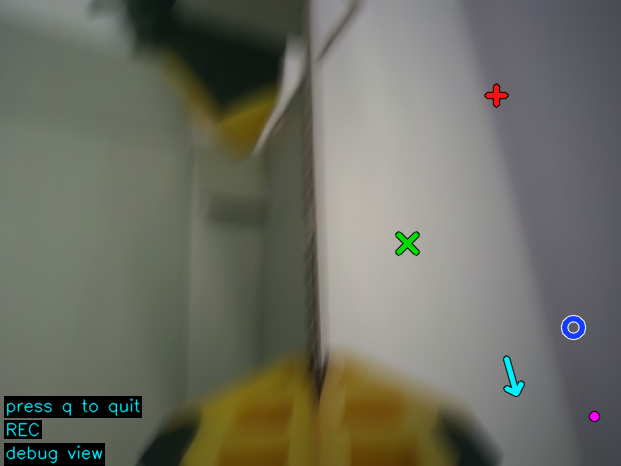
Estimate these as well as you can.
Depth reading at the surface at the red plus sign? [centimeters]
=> 49.5 centimetres
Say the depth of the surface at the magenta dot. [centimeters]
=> 49.4 centimetres
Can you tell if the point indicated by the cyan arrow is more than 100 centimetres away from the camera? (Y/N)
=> N
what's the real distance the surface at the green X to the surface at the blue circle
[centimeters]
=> 31.6 centimetres
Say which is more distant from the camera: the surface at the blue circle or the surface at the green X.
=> the surface at the blue circle
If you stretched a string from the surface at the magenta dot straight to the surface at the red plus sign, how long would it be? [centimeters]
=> 44.1 centimetres
